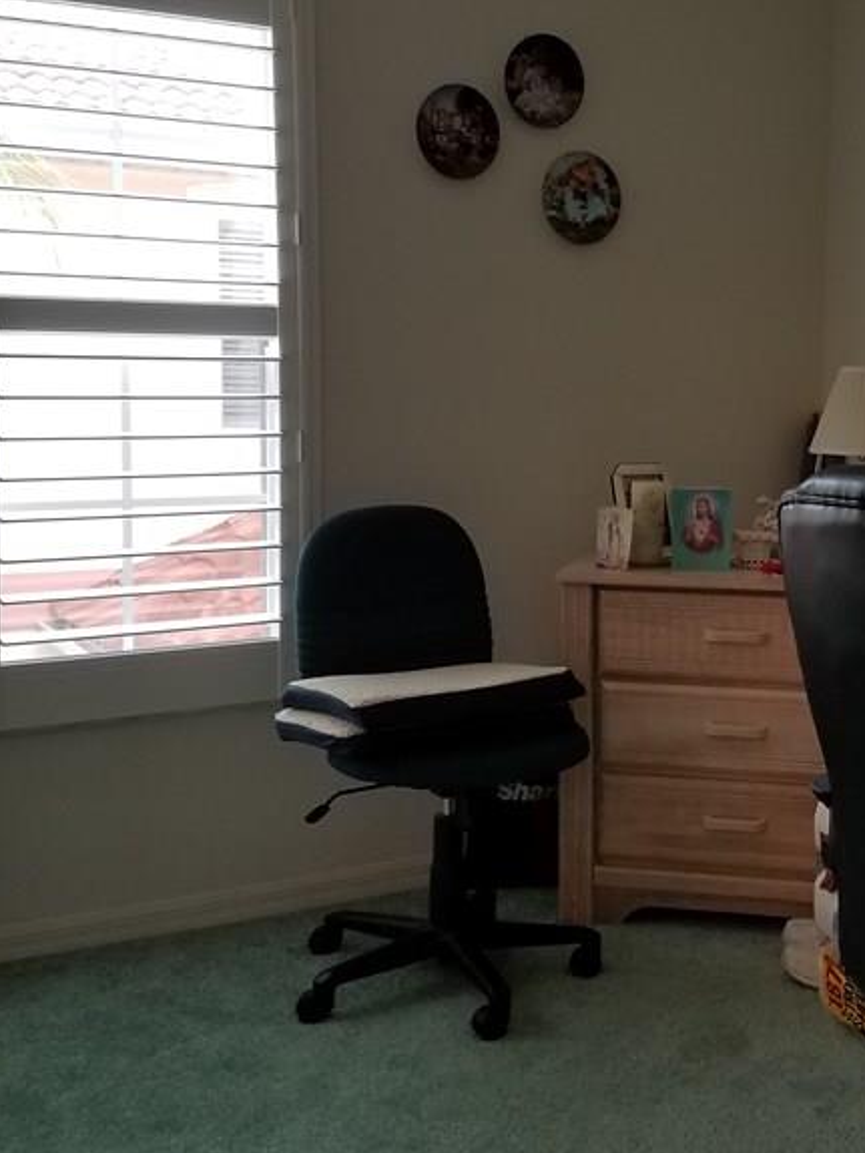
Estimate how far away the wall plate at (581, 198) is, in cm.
367.3
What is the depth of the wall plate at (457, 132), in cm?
350.2
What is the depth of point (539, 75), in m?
3.704
